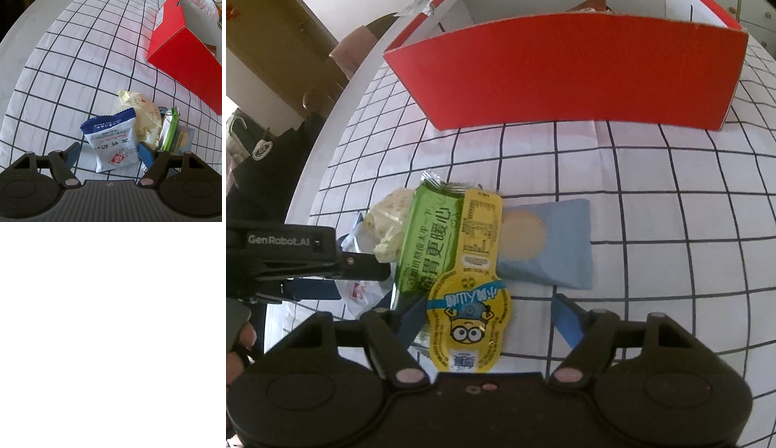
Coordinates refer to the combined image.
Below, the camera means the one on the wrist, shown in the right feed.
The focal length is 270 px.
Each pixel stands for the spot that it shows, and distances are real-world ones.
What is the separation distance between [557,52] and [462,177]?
128 millimetres

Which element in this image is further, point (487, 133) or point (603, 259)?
point (487, 133)

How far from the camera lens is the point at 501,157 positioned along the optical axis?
0.221m

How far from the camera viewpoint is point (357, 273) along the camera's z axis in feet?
0.481

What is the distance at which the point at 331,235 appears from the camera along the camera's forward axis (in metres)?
0.119

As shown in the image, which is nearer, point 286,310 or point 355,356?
point 355,356

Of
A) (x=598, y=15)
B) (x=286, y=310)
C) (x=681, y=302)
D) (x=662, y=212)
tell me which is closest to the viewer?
(x=598, y=15)

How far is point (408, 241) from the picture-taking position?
155mm

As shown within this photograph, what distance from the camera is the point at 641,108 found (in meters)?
0.178

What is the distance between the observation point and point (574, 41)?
136 mm

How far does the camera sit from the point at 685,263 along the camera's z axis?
14.3cm

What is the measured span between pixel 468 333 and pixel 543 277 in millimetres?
58

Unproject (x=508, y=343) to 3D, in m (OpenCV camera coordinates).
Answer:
(0.005, 0.076, 0.159)

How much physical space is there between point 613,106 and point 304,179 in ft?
1.385

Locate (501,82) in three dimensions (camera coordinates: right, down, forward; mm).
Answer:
(0, -109, 187)

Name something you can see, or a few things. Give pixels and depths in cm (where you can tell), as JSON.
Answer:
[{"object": "light blue packet", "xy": [546, 242], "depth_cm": 17.4}, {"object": "chair", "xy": [351, 47], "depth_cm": 59.1}, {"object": "dark bag", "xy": [261, 148]}, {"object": "yellow minion packet", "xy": [472, 308], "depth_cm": 15.3}, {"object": "green packet", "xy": [428, 242], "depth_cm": 15.9}, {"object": "red box", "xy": [568, 69], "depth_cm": 16.1}]

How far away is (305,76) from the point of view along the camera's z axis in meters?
1.572

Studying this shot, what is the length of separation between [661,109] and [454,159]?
7.22 inches
